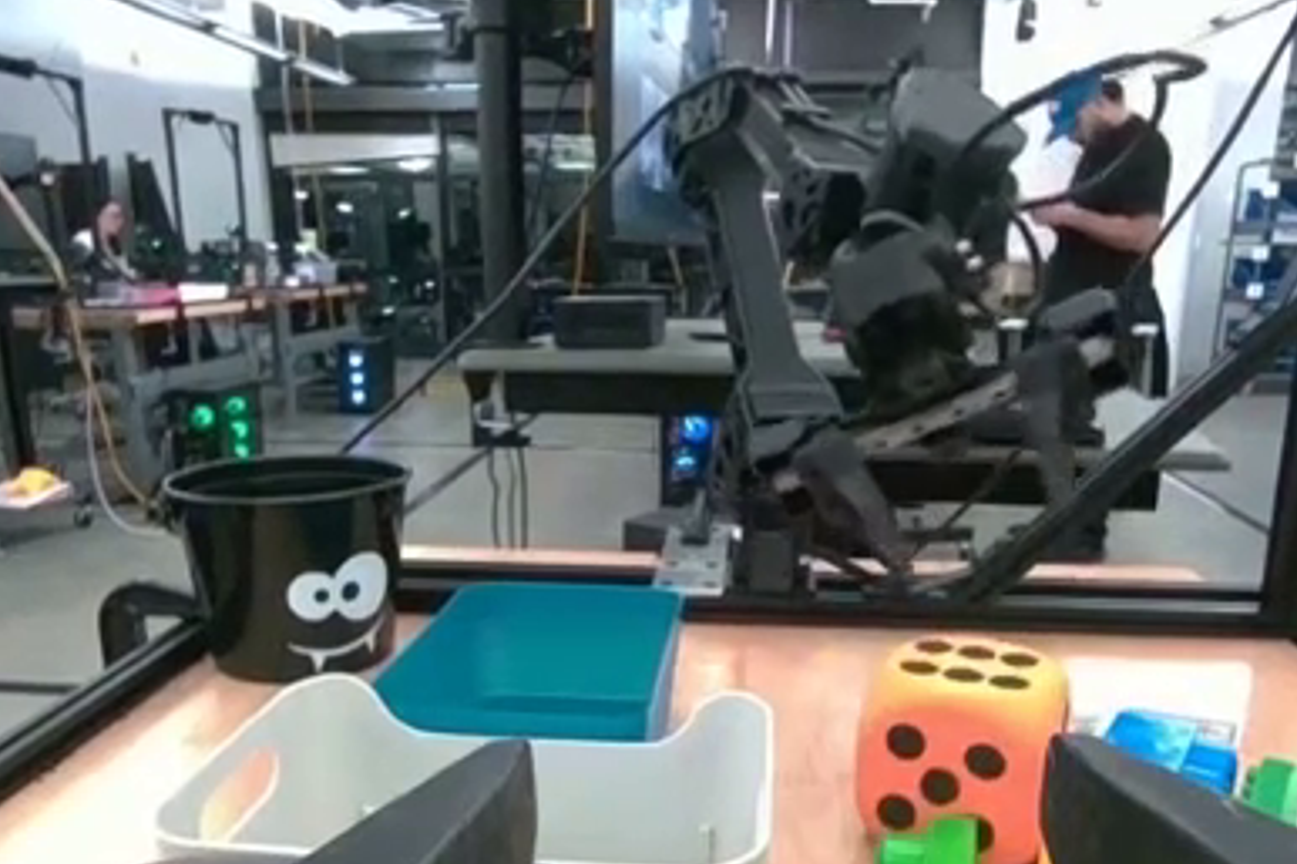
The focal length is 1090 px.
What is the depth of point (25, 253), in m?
3.793
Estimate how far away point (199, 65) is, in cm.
446.3
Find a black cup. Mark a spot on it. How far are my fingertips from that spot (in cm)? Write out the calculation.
Where the fingertips would meet: pixel (781, 775), depth ≈ 11.0 cm
Black cup: pixel (287, 519), depth ≈ 55.0 cm
Ahead = object depth - fingertip depth = 55.0 - 11.0 = 44.0 cm
Right of the fingertips ≈ -20.9 cm
Down from the fingertips ≈ -5.2 cm
Distance = √(ahead² + right² + down²) = √(44.0² + (-20.9)² + (-5.2)²) = 49.0 cm
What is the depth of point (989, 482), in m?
1.037
